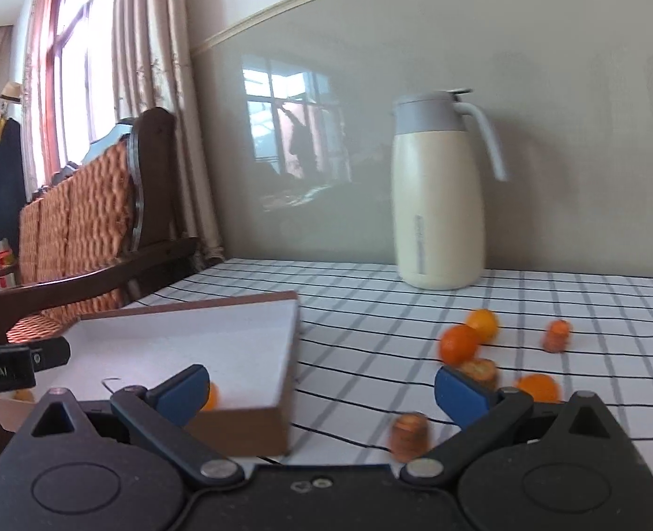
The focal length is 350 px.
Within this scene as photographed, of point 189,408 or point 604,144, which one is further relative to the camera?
point 604,144

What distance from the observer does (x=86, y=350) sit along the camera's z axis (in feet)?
1.30

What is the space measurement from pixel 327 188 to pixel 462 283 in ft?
1.09

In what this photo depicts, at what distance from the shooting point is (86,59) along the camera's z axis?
1180mm

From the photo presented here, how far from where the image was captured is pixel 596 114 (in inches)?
15.31

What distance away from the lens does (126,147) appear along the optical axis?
71.0 cm

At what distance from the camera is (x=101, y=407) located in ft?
0.24

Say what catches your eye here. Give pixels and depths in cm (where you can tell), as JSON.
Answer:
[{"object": "counter", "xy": [628, 366]}, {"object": "scattered orange fruits", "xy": [461, 342], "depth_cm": 28.4}, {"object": "cream jug", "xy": [439, 193], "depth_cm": 43.3}]

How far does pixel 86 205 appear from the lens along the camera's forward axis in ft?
2.74

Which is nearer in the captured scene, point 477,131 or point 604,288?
point 604,288

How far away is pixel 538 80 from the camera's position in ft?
1.39

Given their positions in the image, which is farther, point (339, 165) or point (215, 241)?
point (215, 241)

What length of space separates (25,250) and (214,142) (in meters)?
1.46

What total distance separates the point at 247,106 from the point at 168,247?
36.0 centimetres

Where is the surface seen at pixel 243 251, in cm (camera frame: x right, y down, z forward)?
(-20.1, -3.4, 83.5)

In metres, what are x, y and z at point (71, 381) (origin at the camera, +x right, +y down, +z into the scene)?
(-0.306, 0.133, 0.321)

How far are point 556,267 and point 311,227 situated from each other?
1.560 feet

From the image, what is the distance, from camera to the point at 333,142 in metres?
0.64
